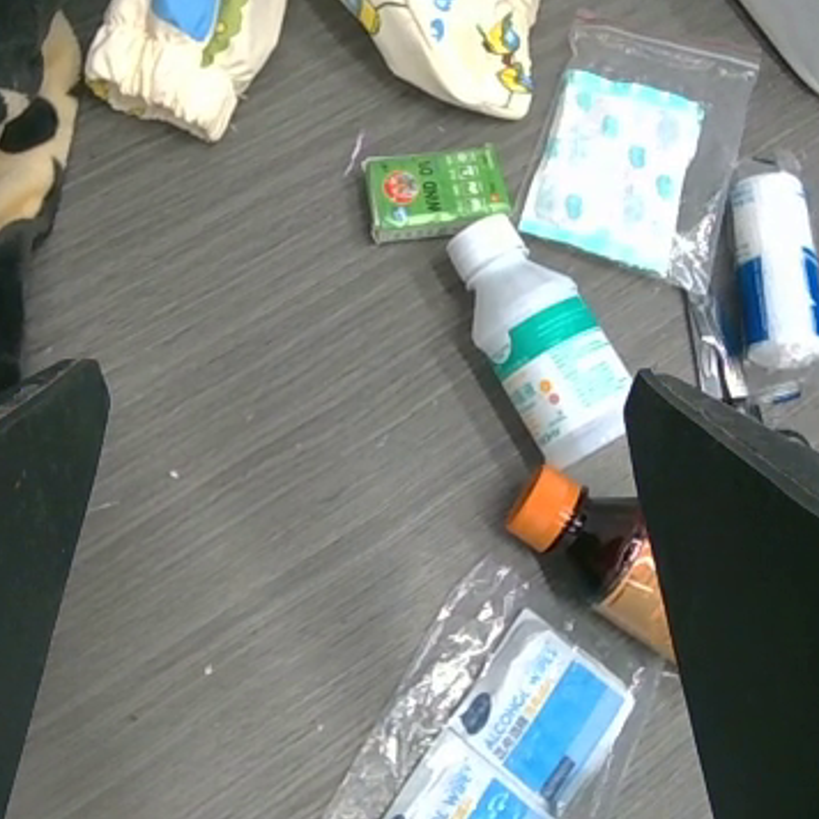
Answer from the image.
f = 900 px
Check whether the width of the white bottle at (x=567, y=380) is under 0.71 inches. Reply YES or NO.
NO
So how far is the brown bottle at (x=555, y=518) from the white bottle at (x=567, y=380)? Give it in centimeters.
5
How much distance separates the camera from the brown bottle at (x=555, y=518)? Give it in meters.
0.32
